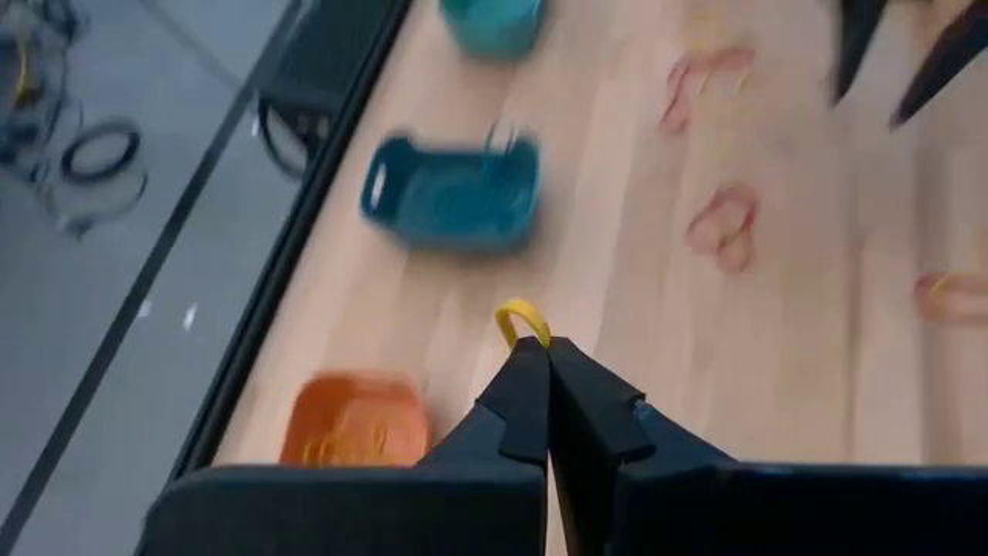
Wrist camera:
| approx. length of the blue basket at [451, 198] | 15.7 cm |
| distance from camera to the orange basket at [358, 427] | 41.9 cm |
